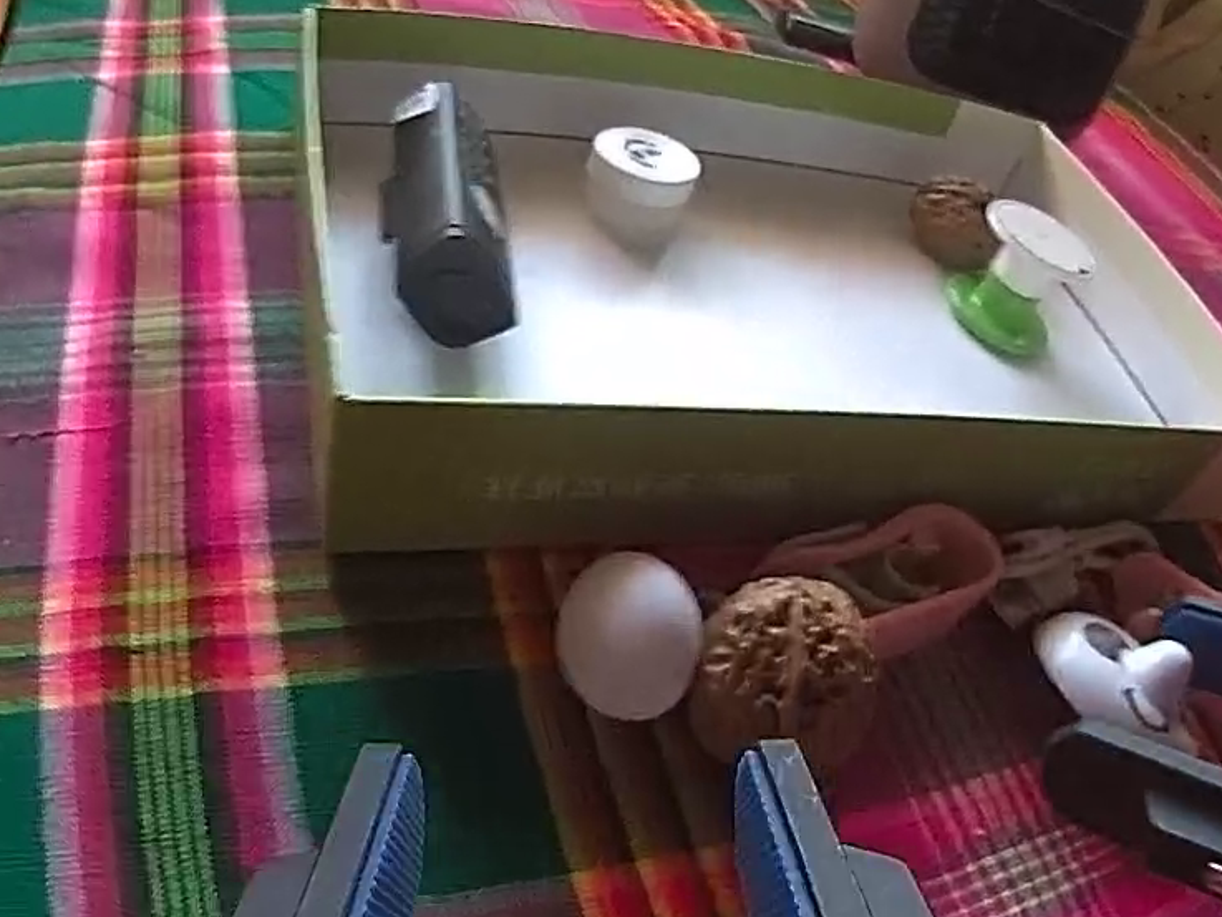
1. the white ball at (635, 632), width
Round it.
Maybe 2 centimetres.
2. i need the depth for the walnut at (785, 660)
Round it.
Its depth is about 14 centimetres.
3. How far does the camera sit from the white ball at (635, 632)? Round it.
15 centimetres from the camera.
